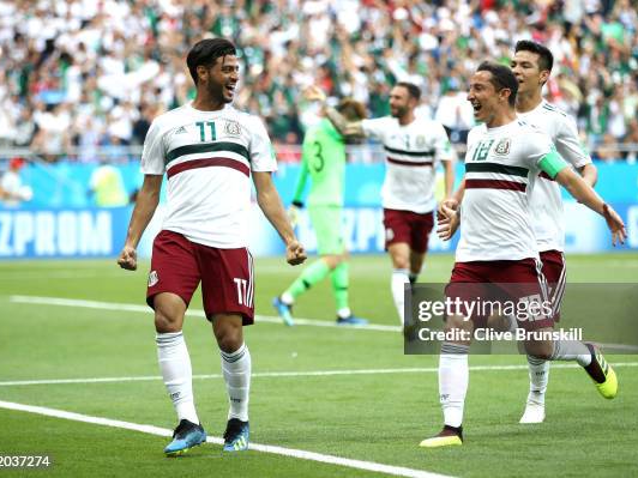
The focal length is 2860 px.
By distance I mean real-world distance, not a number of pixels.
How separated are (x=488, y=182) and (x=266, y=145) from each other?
151 centimetres

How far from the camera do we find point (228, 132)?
1708 centimetres

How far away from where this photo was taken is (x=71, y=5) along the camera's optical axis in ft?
221

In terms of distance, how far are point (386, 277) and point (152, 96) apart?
15675 mm

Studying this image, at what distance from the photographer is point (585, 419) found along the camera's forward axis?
63.1 feet

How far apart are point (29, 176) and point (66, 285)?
11.3m

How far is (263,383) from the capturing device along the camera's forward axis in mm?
23754

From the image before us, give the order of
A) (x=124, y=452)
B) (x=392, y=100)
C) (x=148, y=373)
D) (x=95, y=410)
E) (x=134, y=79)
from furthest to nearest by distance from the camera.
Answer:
(x=134, y=79), (x=392, y=100), (x=148, y=373), (x=95, y=410), (x=124, y=452)

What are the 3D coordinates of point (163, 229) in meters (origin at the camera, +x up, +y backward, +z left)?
(0.06, -17.24, 0.93)

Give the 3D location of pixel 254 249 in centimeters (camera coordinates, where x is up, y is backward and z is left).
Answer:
(-22, -5920, 133)

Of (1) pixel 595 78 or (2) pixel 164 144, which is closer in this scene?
(2) pixel 164 144

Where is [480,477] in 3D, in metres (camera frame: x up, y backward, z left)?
(-1.24, -14.89, -0.84)

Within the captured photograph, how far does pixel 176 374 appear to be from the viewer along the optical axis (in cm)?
1672

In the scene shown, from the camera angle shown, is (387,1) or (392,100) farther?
(387,1)

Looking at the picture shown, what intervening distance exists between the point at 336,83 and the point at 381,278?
712 inches

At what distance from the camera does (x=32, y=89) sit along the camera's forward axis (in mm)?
63763

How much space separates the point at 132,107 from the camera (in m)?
62.6

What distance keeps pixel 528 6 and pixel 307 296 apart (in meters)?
32.7

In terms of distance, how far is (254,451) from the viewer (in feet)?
55.8

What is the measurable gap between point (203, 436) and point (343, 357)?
1081cm

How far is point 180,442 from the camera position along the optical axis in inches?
644

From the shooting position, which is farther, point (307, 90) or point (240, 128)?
point (307, 90)

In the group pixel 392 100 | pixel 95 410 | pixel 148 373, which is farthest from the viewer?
pixel 392 100
